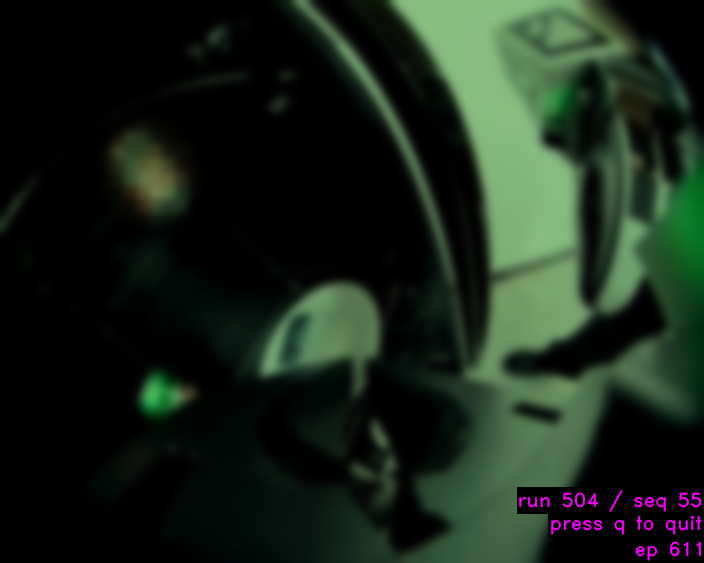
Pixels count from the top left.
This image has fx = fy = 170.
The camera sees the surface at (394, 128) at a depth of 4.0 inches.
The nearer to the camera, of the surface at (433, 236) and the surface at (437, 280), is the surface at (433, 236).
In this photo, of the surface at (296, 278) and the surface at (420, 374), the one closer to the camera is the surface at (420, 374).
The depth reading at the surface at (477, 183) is 4.6 inches.
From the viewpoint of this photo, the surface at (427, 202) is 5.7 inches away.
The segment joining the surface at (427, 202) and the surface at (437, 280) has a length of 4.1 inches.
